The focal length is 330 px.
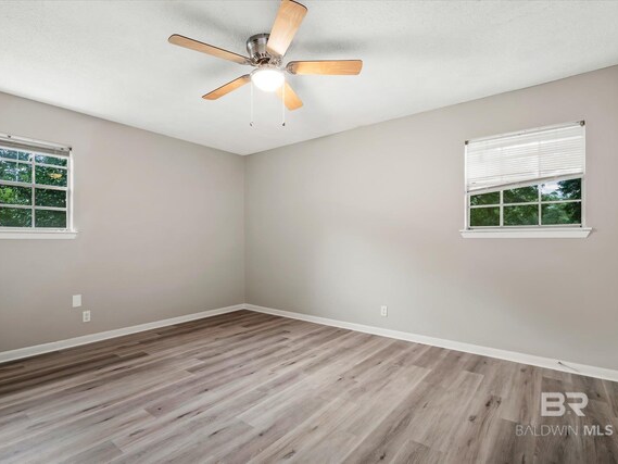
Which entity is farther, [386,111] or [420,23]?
[386,111]

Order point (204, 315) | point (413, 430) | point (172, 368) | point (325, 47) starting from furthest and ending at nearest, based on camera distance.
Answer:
point (204, 315)
point (172, 368)
point (325, 47)
point (413, 430)

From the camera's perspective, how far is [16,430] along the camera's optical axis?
200 cm

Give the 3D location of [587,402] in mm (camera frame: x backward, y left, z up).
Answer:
(-2409, -2009, -1234)

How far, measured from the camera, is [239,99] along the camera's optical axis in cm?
335

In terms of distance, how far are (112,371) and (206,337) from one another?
1143mm

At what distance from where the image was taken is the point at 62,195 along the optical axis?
3.59 metres

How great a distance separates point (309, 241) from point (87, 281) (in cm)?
281

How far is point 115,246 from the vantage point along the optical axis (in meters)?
3.95

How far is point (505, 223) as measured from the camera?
3335 millimetres

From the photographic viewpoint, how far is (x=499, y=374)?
9.47 feet

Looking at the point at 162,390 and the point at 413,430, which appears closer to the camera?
the point at 413,430

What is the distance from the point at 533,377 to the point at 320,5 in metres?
3.31

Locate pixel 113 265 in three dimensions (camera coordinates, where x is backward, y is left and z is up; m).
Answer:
(-3.92, 2.38, -0.41)

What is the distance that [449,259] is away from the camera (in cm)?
358

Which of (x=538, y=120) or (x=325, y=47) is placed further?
(x=538, y=120)

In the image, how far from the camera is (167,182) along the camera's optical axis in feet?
14.8

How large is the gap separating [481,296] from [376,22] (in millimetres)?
2715

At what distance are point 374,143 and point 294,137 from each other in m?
1.18

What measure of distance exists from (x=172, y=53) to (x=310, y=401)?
9.34 feet

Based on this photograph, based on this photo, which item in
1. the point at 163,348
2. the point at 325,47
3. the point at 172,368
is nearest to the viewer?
the point at 325,47

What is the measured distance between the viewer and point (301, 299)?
4.86m

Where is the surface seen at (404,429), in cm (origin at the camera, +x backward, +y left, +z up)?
(-206, -60, -124)
